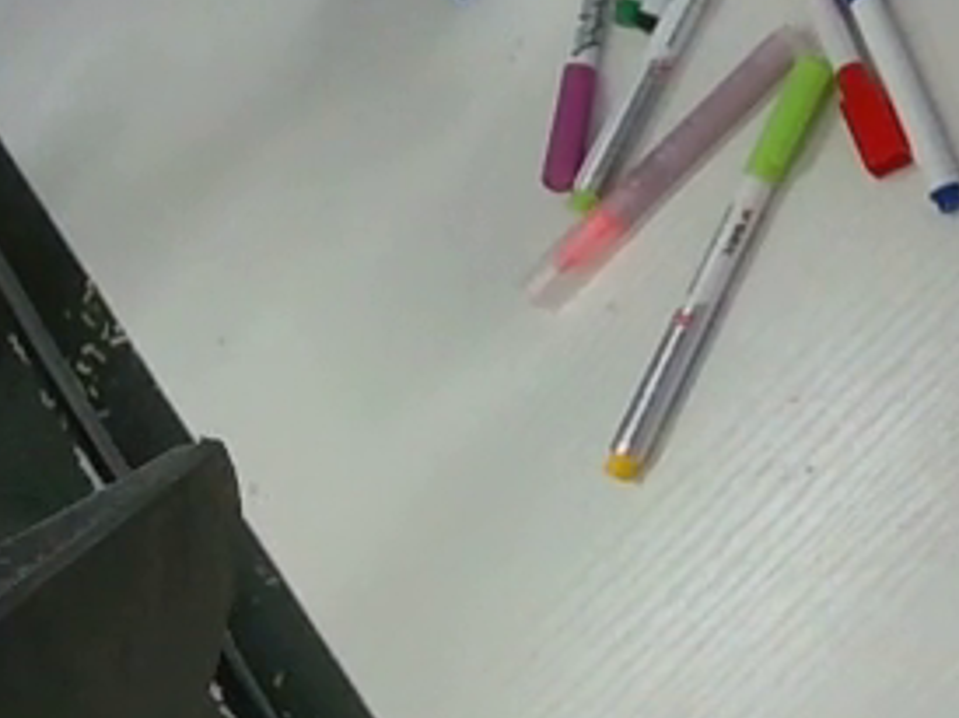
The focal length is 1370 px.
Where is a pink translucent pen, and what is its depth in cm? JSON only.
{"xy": [586, 246], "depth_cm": 43.6}
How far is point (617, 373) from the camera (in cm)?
42.7
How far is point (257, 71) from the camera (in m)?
0.533
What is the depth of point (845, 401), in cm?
38.9
